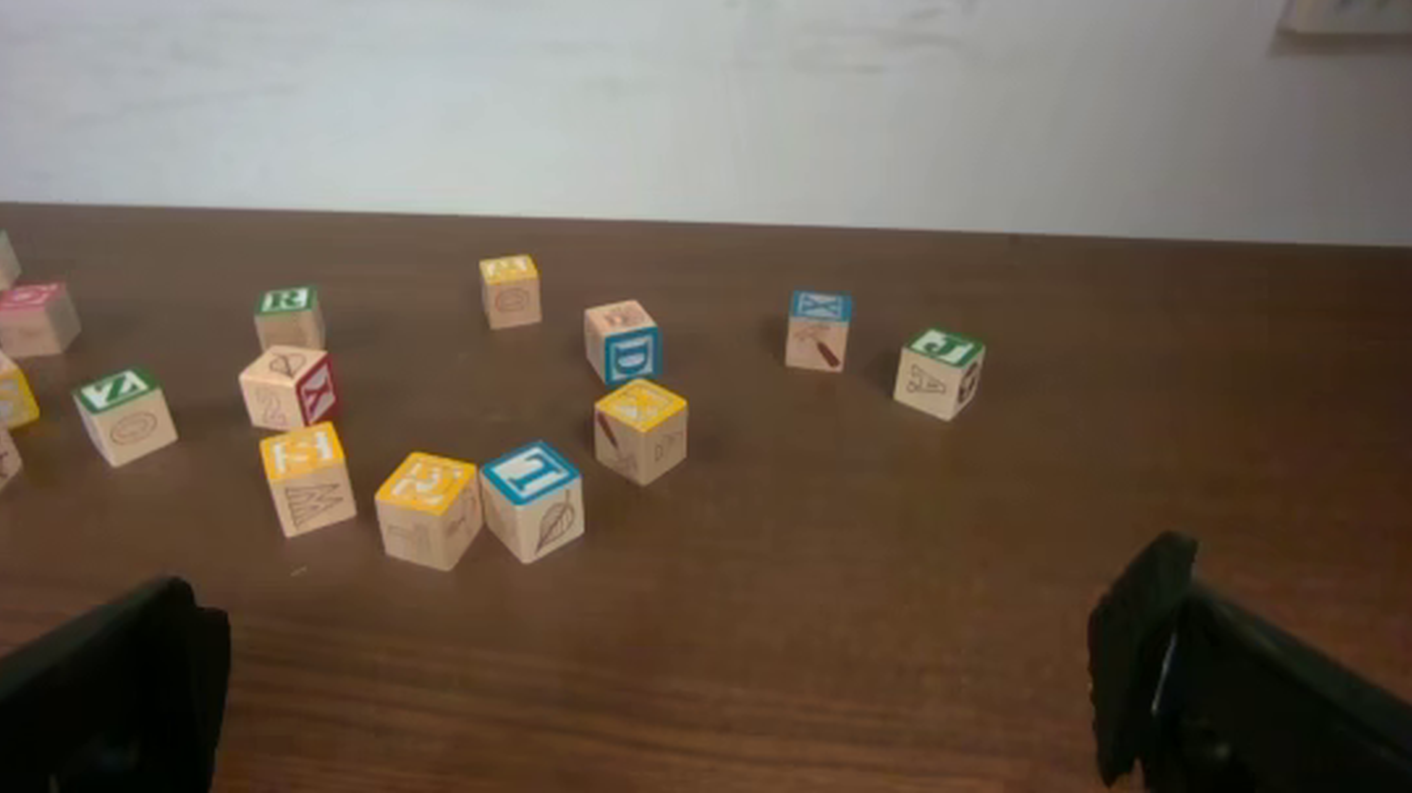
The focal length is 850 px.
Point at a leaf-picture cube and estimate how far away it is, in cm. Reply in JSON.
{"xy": [292, 399], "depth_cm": 40.4}
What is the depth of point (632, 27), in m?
0.57
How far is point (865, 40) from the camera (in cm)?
56.4
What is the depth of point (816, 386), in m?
0.45
